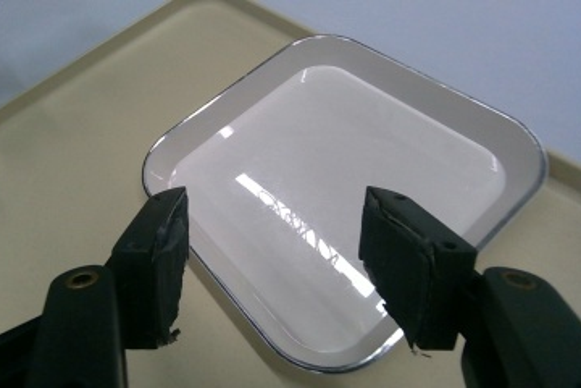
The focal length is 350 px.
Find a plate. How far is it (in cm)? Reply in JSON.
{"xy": [333, 123], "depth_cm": 20.6}
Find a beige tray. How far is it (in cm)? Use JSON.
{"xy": [29, 189], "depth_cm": 22.7}
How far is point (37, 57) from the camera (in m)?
0.310
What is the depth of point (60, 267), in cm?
19.3
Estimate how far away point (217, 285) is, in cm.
17.1
